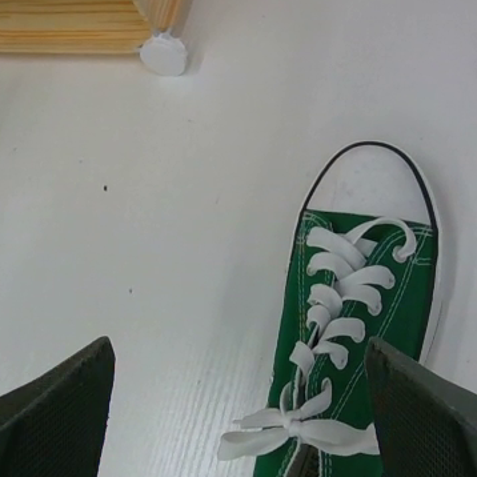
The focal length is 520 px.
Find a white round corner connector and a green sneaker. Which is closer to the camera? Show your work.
White round corner connector: pixel (161, 52), depth ≈ 39.9 cm
Green sneaker: pixel (363, 269), depth ≈ 27.1 cm
Compare the depths: 27.1 < 39.9
Closer to the camera: green sneaker
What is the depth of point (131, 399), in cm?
34.1
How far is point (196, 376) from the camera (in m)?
0.333
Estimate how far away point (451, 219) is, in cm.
32.2
